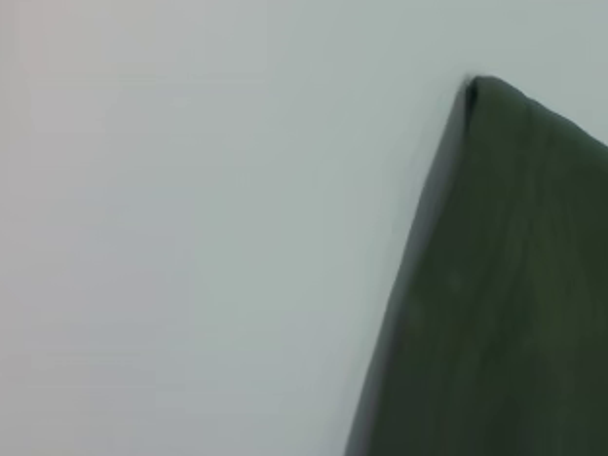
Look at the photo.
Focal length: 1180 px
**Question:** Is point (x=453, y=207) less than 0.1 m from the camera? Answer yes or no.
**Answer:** no

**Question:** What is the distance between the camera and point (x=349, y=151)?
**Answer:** around 0.229 m

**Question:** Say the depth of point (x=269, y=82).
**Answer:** around 0.224 m

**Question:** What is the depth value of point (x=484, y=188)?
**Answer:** around 0.238 m

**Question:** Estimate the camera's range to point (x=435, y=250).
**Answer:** around 0.229 m

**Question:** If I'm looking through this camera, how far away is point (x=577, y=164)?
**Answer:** around 0.256 m

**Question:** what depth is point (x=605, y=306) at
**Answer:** around 0.248 m

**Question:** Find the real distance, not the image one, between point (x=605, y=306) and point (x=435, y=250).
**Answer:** around 0.045 m

